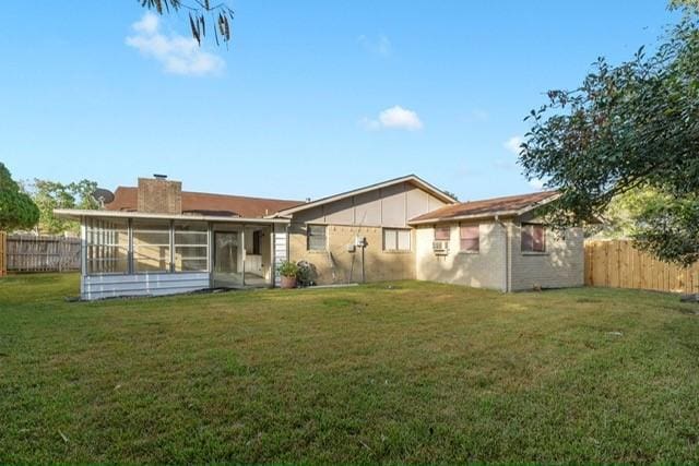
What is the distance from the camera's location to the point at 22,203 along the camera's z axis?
62.7 feet

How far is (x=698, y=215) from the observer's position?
394 cm

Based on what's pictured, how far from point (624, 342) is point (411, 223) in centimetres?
1085

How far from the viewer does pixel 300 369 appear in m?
4.58

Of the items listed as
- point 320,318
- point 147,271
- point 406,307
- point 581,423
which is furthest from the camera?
point 147,271

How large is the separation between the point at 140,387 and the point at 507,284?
37.3ft

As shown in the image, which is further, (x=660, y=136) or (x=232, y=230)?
(x=232, y=230)

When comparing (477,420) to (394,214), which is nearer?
(477,420)

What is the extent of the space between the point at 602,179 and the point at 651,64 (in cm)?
113

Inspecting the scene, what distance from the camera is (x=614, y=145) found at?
354cm

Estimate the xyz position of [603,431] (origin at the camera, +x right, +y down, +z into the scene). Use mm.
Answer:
(1963, 1537, 3139)

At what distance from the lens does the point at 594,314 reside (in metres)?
8.27

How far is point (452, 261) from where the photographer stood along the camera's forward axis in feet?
49.0

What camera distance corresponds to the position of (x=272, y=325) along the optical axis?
23.2 feet

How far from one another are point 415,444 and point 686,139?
10.5 ft

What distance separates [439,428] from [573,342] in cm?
386

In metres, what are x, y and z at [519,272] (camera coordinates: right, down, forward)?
(5.52, 1.28, 13.19)

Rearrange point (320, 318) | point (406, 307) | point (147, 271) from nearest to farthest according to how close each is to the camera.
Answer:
point (320, 318), point (406, 307), point (147, 271)

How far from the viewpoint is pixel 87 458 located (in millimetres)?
2666

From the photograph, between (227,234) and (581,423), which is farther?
(227,234)

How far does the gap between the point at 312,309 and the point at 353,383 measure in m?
4.78

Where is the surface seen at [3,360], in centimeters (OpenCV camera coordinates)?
(-405, 150, 476)

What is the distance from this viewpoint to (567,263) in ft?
47.8
